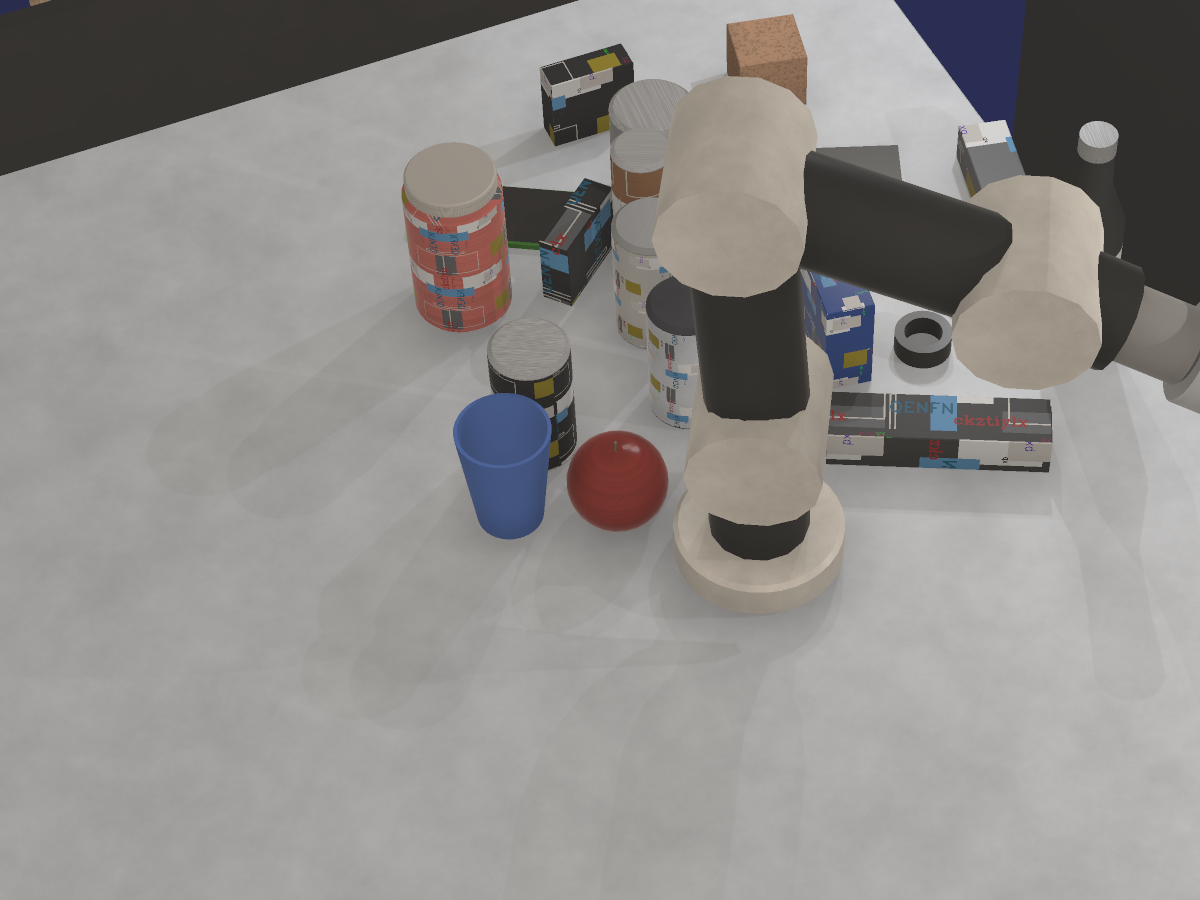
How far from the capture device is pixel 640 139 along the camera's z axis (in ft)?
7.650

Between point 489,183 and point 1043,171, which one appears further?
point 1043,171

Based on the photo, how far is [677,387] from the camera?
2259 millimetres

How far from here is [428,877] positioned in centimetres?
203.7

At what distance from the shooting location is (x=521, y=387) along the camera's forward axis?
219.4 cm

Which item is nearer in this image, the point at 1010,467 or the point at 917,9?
the point at 1010,467

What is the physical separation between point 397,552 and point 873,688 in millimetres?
395

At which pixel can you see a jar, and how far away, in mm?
(457, 237), 2287 mm

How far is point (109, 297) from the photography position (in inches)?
95.47

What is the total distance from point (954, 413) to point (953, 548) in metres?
0.115

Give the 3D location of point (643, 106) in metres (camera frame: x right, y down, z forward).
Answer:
(0.037, -0.293, 2.392)

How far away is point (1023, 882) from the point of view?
2.015 metres

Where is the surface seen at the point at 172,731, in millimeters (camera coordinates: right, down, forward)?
(-324, 214, 2129)

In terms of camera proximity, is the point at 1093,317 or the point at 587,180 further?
the point at 587,180

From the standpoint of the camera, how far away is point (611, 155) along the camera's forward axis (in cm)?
232.6

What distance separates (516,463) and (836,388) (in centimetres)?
31.8

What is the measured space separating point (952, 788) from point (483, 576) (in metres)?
0.409

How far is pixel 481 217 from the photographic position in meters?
2.282
